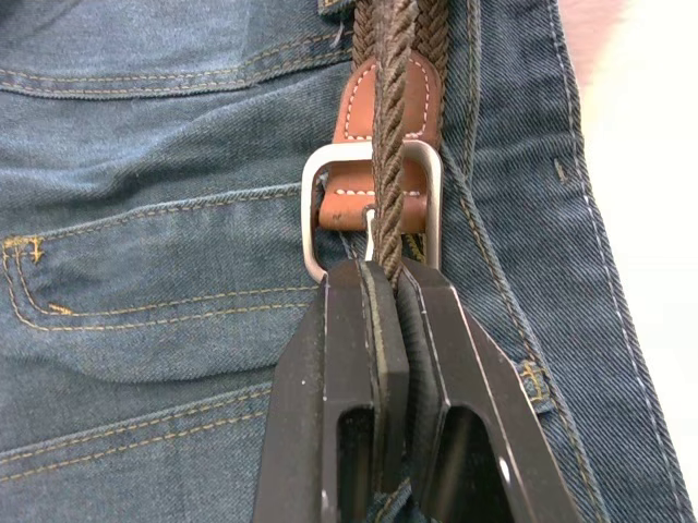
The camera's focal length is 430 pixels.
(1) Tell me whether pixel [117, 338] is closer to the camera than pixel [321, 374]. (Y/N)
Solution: N.
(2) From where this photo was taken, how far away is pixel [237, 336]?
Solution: 13.4 cm.
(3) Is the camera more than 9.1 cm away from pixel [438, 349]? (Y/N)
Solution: N.
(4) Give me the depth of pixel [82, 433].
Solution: 14.4 cm.
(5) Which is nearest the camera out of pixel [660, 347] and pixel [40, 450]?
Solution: Pixel [660, 347].
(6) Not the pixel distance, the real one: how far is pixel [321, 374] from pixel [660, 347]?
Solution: 10.2 cm.
